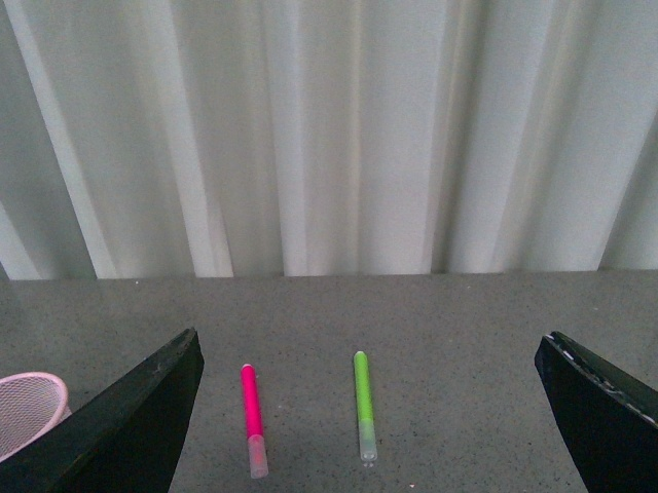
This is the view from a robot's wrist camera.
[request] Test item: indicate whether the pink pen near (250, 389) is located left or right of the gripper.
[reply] left
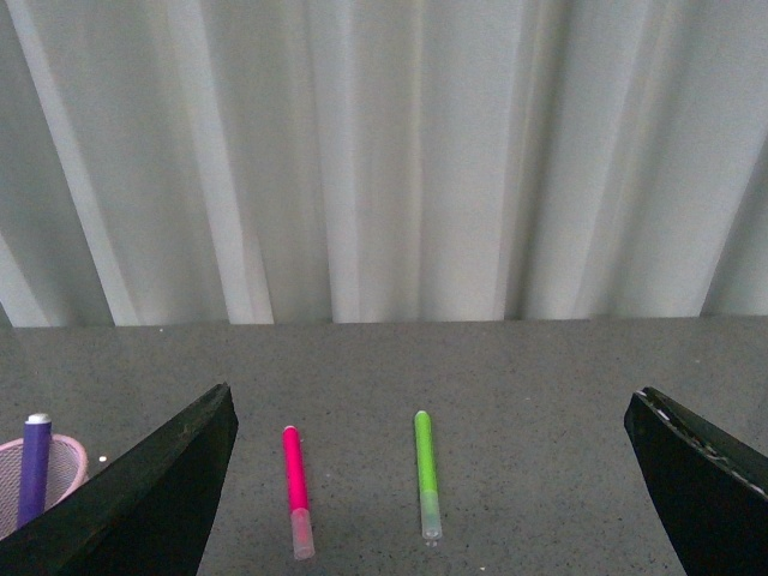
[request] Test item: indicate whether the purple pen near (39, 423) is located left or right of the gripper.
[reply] left
